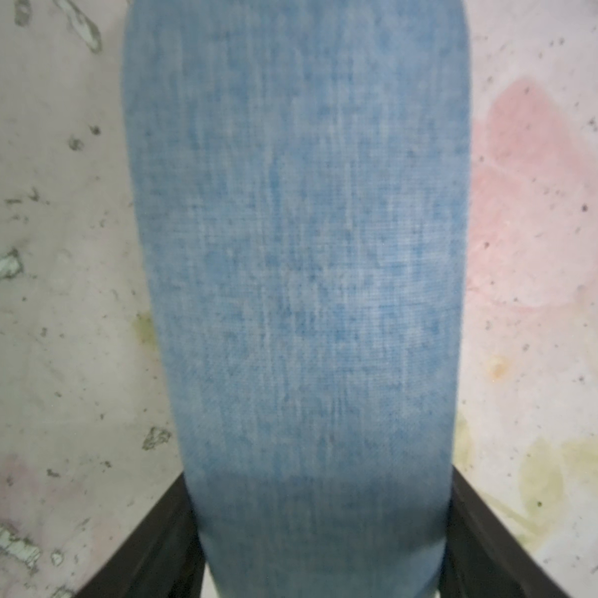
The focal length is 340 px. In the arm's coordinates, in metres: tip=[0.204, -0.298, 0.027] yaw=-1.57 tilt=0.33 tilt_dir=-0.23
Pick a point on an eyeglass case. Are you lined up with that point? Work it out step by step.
Eyeglass case: at (302, 259)
Spot straight below the gripper: (315, 447)
Offset right in the image ~ -0.005 m
Offset up in the image ~ 0.061 m
Image right, in the arm's axes = (cos(yaw), sin(yaw)) = (cos(-1.57), sin(-1.57)) = (0.001, -1.000)
Image up, in the arm's axes = (-sin(yaw), cos(yaw)) = (1.000, 0.001)
Move = offset right * image right + offset up * image up = -0.005 * (0.001, -1.000) + 0.061 * (1.000, 0.001) = (0.061, 0.005) m
Target = tip + move = (0.204, -0.298) + (0.061, 0.005) = (0.265, -0.293) m
Distance to move = sqrt(0.061**2 + 0.005**2) = 0.061 m
Lined up (within 0.02 m)? 0.061 >= 0.02, so no
